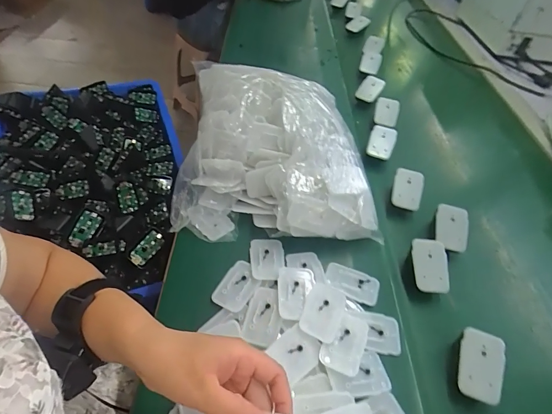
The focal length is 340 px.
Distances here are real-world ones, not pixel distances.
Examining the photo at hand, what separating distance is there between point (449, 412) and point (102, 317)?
378 mm

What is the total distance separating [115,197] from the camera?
62.2cm

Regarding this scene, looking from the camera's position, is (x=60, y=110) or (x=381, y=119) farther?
(x=60, y=110)

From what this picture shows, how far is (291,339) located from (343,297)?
8.7 centimetres

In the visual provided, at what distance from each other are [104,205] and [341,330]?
18.78 inches

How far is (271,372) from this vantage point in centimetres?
26.4

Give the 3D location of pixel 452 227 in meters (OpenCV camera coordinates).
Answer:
(0.253, 0.029, 0.493)

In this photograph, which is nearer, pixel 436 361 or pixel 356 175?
pixel 436 361

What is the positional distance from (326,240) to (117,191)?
408 mm

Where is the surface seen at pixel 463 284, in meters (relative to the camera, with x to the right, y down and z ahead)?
(0.259, 0.107, 0.475)

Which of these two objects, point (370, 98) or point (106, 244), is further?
point (370, 98)

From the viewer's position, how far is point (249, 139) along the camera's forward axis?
1.554 feet

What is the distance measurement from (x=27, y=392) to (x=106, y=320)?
7.7 centimetres

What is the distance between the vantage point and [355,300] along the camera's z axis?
423 millimetres

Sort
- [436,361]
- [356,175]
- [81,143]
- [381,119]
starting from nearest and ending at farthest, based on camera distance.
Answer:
1. [436,361]
2. [356,175]
3. [381,119]
4. [81,143]

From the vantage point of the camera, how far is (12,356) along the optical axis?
206 millimetres

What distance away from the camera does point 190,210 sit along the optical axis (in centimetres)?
49.0

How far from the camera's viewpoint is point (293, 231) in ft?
1.483

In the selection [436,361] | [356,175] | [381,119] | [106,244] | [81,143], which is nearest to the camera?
[436,361]

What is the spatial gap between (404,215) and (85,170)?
2.012ft

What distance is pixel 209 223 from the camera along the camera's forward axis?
482mm

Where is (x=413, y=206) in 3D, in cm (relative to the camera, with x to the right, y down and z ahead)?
(20.9, -0.1, 52.2)

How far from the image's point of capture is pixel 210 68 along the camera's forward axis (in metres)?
0.564
